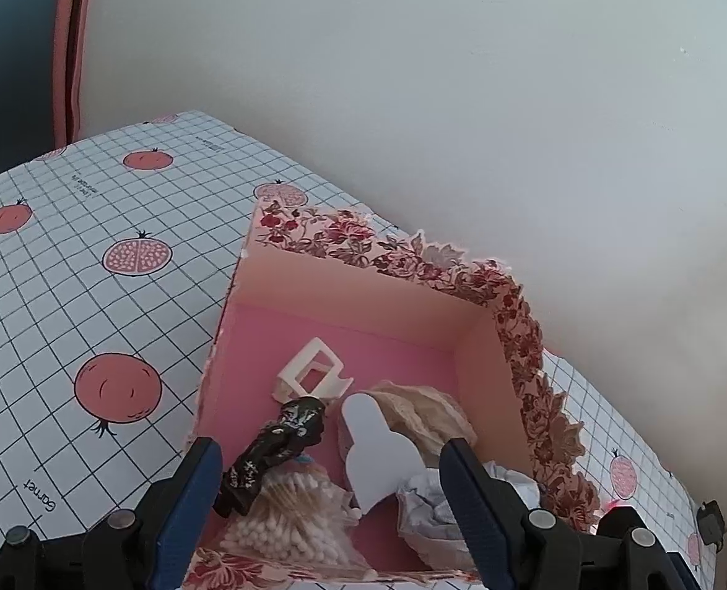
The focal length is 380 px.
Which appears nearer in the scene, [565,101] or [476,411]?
[476,411]

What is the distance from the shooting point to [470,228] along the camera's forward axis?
515mm

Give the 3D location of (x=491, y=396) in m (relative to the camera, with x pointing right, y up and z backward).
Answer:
(0.110, -0.083, -0.301)

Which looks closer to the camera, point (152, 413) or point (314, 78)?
point (152, 413)

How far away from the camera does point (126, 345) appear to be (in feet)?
0.843

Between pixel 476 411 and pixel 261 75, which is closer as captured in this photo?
pixel 476 411

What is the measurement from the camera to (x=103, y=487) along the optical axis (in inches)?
7.07

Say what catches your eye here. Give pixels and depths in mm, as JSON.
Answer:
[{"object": "cotton swabs", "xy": [285, 529], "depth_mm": 157}, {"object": "floral box", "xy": [515, 315], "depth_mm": 298}]

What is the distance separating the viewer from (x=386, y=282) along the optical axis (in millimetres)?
317

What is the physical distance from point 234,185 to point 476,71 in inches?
13.76

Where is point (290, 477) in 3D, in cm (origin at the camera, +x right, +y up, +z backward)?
(-4.1, -10.6, -20.0)

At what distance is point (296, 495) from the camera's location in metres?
0.186

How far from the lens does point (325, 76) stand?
51.9cm

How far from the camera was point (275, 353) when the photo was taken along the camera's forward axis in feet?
0.988

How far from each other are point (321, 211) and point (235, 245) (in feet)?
0.495

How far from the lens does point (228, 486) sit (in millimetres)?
177

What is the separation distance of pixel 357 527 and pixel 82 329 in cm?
26.6

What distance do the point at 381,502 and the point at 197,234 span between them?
1.032ft
